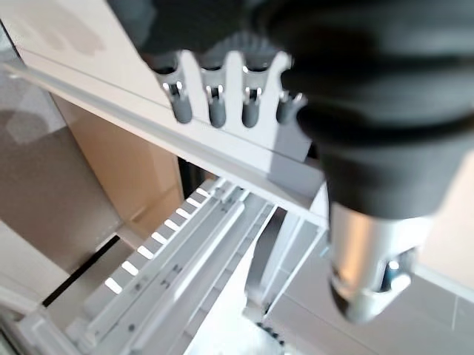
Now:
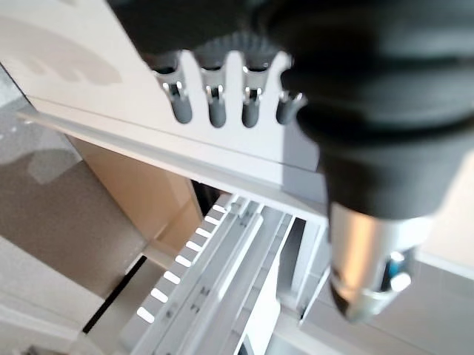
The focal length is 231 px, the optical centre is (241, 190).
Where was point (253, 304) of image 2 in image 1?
[223, 285]
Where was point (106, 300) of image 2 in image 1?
[71, 276]
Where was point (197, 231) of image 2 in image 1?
[177, 211]
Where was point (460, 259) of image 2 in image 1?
[423, 263]
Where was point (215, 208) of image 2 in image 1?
[198, 191]
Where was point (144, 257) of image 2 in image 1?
[116, 237]
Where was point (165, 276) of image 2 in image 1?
[139, 251]
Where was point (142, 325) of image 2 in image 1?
[109, 295]
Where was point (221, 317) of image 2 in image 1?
[191, 295]
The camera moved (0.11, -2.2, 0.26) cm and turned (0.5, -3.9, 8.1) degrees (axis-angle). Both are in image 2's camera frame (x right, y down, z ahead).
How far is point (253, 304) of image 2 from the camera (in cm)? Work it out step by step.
Match in image 1: (223, 285)
Lens distortion: small
Without the rotation = (223, 285) rotated by (-0.5, 3.9, -8.1) degrees = (252, 288)
Parallax in y = 288 - 304 = -16 px
Pixels from centre = 288 - 190 = 98 px
Depth = (focal length * move down - pixels from centre * move ahead) / parallax = (231 * (-2.2) - 98 * 0.26) / (-16) = (-508.2 - 25.48) / (-16) = -533.68 / (-16) = 33.4 cm
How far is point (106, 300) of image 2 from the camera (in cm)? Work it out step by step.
Match in image 1: (71, 276)
Lens distortion: small
Without the rotation = (71, 276) rotated by (-0.5, 3.9, -8.1) degrees = (107, 296)
Parallax in y = 296 - 300 = -4 px, too small to triangulate
Estimated depth ≈ 106.4 cm
